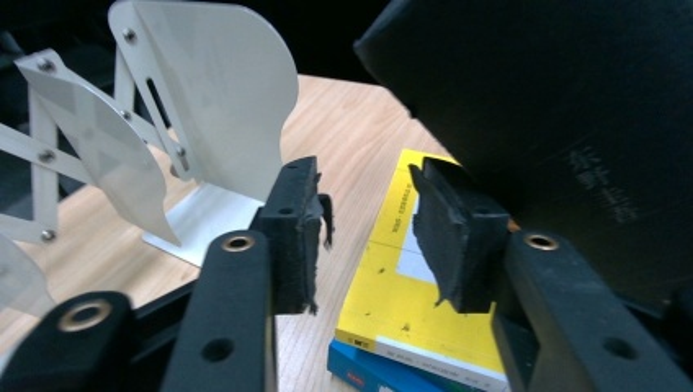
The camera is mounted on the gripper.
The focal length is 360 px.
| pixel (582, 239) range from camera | 97 millimetres |
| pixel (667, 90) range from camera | 73 millimetres |
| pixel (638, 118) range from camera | 77 millimetres |
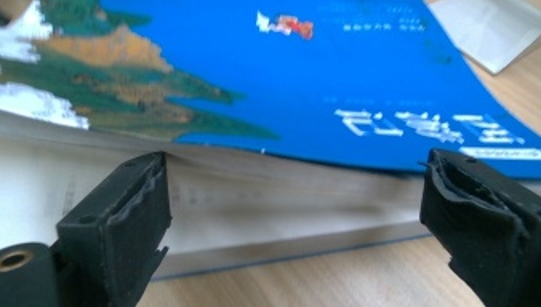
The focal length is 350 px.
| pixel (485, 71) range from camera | 260 millimetres |
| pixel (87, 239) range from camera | 61 millimetres |
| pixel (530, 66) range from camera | 274 millimetres |
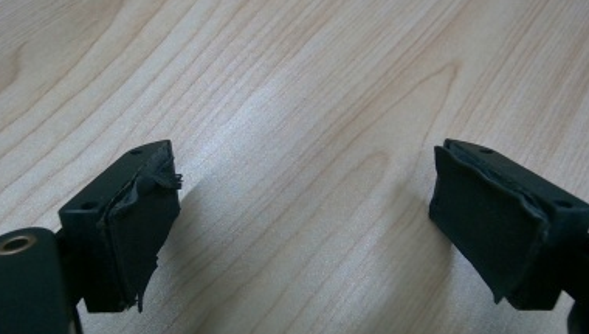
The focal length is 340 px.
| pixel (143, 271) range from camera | 68 millimetres |
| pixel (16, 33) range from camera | 126 millimetres |
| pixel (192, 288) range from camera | 90 millimetres |
